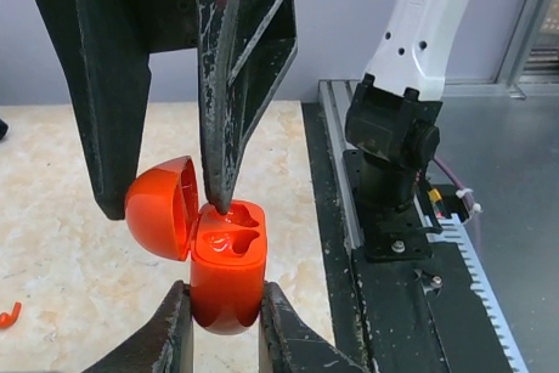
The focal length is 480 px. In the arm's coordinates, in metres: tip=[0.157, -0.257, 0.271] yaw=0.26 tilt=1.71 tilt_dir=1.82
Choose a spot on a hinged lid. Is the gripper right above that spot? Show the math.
Hinged lid: at (162, 207)
Spot straight below the gripper: (229, 295)
Offset right in the picture: about -0.012 m
Offset up in the picture: about -0.008 m, after correcting for the viewing angle (in raw pixels, the point is above the landing spot)
Picture right, in the arm's axes = (cos(yaw), sin(yaw)) = (cos(0.26), sin(0.26)) = (0.966, 0.257)
Picture up, in the arm's axes = (-sin(yaw), cos(yaw)) = (-0.257, 0.966)
Move = offset right * picture right + offset up * picture up = -0.012 * (0.966, 0.257) + (-0.008) * (-0.257, 0.966) = (-0.010, -0.011) m
Target = tip + move = (0.157, -0.257) + (-0.010, -0.011) = (0.147, -0.268) m
Length of the move = sqrt((-0.010)^2 + (-0.011)^2) = 0.015 m
Lined up (within 0.02 m)? 0.015 < 0.02, so yes
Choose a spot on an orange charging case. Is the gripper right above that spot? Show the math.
Orange charging case: at (227, 270)
Spot straight below the gripper: (229, 295)
Offset right in the picture: about 0.003 m
Offset up in the picture: about -0.017 m, after correcting for the viewing angle (in raw pixels, the point is above the landing spot)
Picture right, in the arm's axes = (cos(yaw), sin(yaw)) = (cos(0.26), sin(0.26)) = (0.966, 0.257)
Picture up, in the arm's axes = (-sin(yaw), cos(yaw)) = (-0.257, 0.966)
Move = offset right * picture right + offset up * picture up = 0.003 * (0.966, 0.257) + (-0.017) * (-0.257, 0.966) = (0.007, -0.016) m
Target = tip + move = (0.157, -0.257) + (0.007, -0.016) = (0.164, -0.273) m
Length of the move = sqrt(0.007^2 + (-0.016)^2) = 0.017 m
Lined up (within 0.02 m)? 0.017 < 0.02, so yes
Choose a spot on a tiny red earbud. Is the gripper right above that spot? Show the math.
Tiny red earbud: at (9, 318)
Spot straight below the gripper: (229, 295)
Offset right in the picture: about -0.240 m
Offset up in the picture: about 0.183 m, after correcting for the viewing angle (in raw pixels, the point is below the landing spot)
Picture right, in the arm's axes = (cos(yaw), sin(yaw)) = (cos(0.26), sin(0.26)) = (0.966, 0.257)
Picture up, in the arm's axes = (-sin(yaw), cos(yaw)) = (-0.257, 0.966)
Move = offset right * picture right + offset up * picture up = -0.240 * (0.966, 0.257) + 0.183 * (-0.257, 0.966) = (-0.279, 0.115) m
Target = tip + move = (0.157, -0.257) + (-0.279, 0.115) = (-0.122, -0.142) m
Length of the move = sqrt((-0.279)^2 + 0.115^2) = 0.302 m
Lined up (within 0.02 m)? 0.302 >= 0.02, so no
